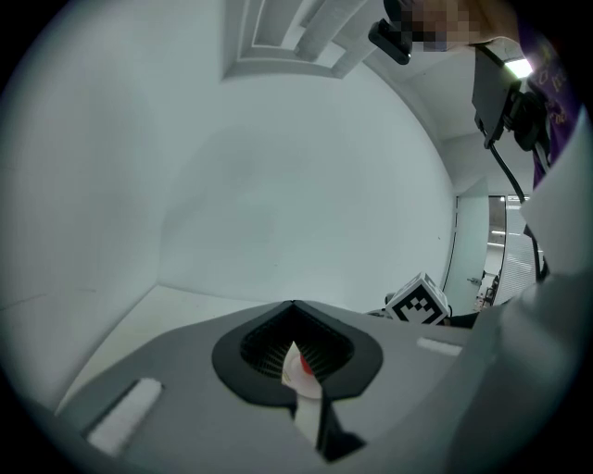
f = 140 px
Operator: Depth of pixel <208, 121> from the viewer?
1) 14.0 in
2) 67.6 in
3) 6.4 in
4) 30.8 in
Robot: 1
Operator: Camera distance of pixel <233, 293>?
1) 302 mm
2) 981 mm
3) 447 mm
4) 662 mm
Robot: 3
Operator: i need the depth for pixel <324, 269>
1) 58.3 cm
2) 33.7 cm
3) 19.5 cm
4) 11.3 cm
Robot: 1
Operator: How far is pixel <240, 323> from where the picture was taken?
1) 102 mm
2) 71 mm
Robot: 2
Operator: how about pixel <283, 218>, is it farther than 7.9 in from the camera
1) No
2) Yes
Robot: 2
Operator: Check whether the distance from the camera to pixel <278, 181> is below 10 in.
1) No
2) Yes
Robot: 1
